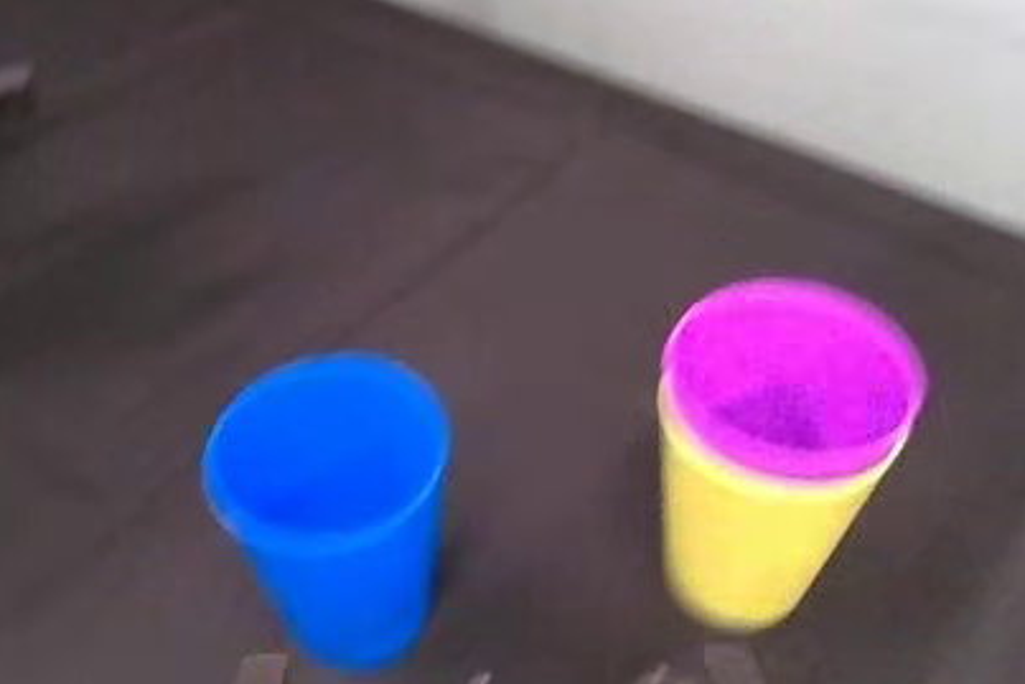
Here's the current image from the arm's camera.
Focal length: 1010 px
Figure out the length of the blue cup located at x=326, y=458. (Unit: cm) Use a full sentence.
In real life, the blue cup located at x=326, y=458 is about 9.3 cm long.
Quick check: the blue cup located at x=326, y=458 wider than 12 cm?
No.
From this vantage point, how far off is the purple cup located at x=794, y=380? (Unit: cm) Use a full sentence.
In this image, the depth of the purple cup located at x=794, y=380 is roughly 29.5 cm.
